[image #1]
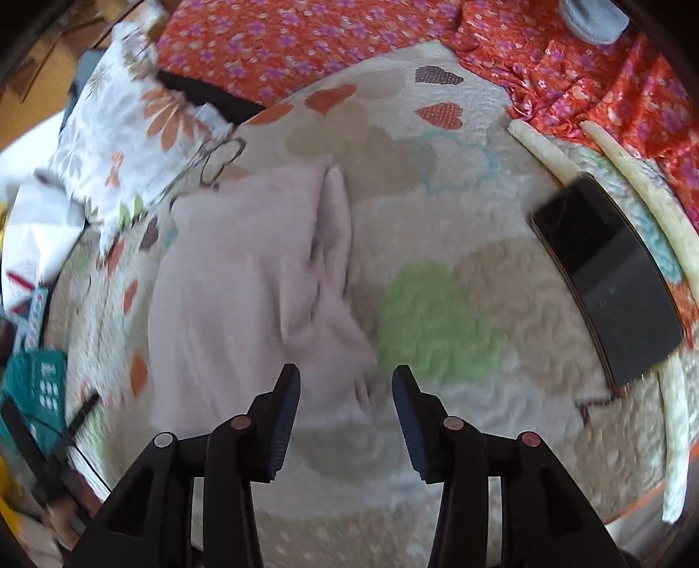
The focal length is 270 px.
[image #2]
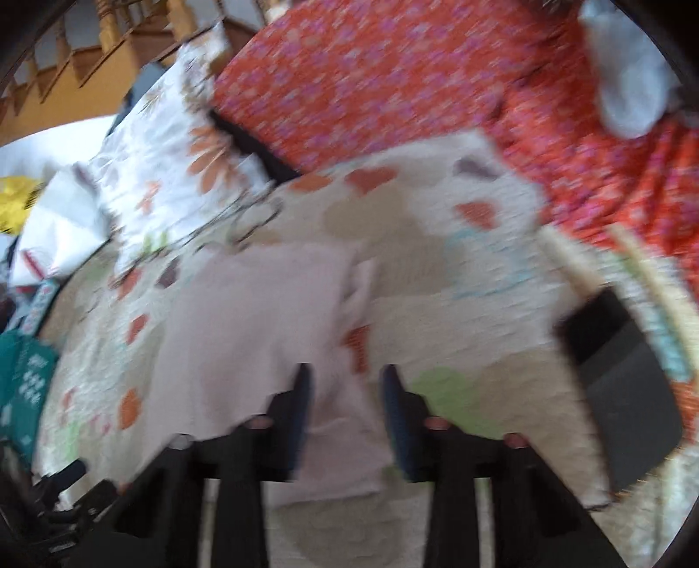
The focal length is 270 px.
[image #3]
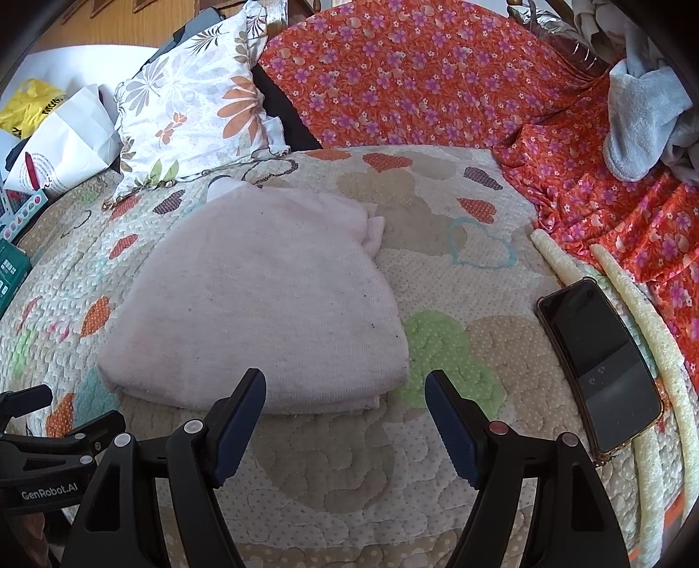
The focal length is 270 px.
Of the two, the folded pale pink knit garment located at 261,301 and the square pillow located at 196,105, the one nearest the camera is the folded pale pink knit garment.
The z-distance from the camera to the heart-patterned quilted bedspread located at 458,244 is 272 mm.
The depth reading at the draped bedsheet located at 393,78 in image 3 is 398 mm.
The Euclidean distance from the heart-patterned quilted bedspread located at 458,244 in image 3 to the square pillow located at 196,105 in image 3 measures 537 mm.
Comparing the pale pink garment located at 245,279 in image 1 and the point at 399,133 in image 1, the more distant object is the point at 399,133 in image 1.
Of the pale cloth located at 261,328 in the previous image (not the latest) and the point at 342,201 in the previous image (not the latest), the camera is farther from the point at 342,201 in the previous image (not the latest).
